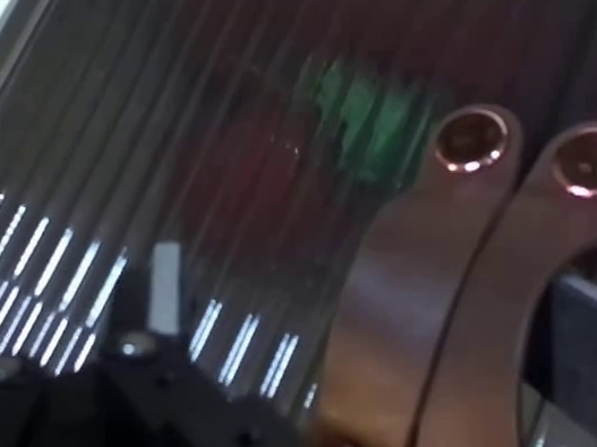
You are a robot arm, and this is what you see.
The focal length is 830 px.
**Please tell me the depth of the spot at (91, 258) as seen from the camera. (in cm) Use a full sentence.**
The spot at (91, 258) appears at a camera distance of 22.9 cm.

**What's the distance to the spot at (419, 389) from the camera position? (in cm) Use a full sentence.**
Relative to the camera, the spot at (419, 389) sits at a depth of 16.0 cm.

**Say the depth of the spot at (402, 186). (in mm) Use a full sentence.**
Looking through the camera, the spot at (402, 186) is about 197 mm away.

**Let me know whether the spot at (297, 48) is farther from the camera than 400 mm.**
No.

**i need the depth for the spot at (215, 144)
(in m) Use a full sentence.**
The distance from the camera to the spot at (215, 144) is 0.224 m.

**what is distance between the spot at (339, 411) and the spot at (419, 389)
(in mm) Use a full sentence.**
A string stretched from the spot at (339, 411) to the spot at (419, 389) would measure 17 mm.

